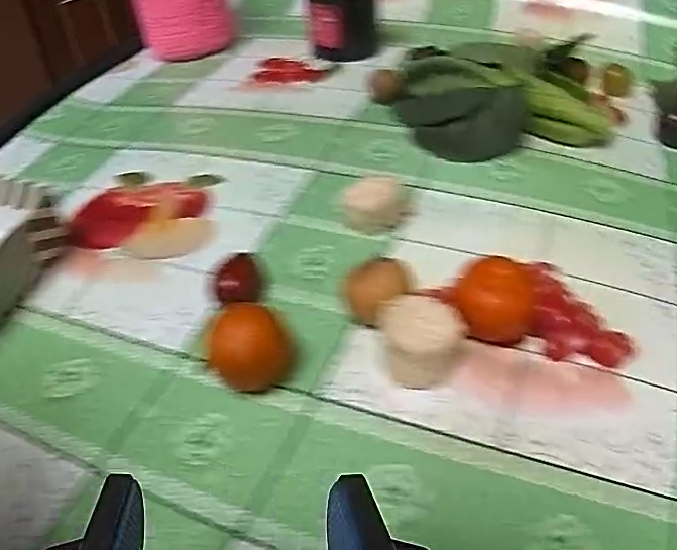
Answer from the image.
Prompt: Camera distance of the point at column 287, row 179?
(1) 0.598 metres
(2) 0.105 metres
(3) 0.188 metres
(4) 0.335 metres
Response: 4

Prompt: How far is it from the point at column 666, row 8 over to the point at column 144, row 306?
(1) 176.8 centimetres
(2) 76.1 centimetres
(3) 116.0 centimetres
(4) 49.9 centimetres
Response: 4

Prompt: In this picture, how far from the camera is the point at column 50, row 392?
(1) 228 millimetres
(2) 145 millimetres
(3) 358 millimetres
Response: 1

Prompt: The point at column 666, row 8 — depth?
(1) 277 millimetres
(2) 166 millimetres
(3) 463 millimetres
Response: 3

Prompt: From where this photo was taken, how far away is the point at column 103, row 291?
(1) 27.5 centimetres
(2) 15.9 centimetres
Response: 1

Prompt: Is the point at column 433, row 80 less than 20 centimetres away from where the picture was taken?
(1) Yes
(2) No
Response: 2

